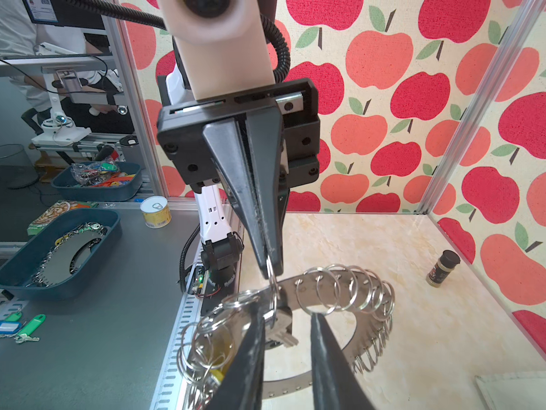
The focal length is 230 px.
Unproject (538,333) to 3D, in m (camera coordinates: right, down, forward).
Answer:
(0.664, 0.302, 0.540)

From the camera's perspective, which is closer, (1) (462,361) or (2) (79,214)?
(1) (462,361)

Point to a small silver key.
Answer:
(284, 328)

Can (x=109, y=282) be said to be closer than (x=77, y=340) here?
No

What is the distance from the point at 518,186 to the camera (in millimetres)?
580

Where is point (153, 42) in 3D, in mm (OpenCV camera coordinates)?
(-304, -388, 592)

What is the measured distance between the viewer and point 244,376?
0.065 m

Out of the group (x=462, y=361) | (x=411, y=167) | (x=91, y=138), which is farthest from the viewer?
(x=91, y=138)

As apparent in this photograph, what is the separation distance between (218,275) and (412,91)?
0.735 meters

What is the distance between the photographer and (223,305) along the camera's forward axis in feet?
0.390

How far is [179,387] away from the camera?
45.2cm

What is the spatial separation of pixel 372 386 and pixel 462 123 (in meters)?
0.773

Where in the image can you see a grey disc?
[286, 384]

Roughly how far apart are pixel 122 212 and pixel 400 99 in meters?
0.949

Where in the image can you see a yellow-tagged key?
[219,374]

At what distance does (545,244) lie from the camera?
0.524 meters

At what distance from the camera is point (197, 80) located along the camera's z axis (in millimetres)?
137

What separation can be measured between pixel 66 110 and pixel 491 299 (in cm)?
171.5

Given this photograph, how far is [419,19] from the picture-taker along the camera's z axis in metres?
0.548

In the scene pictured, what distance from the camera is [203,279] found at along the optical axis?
23.82 inches
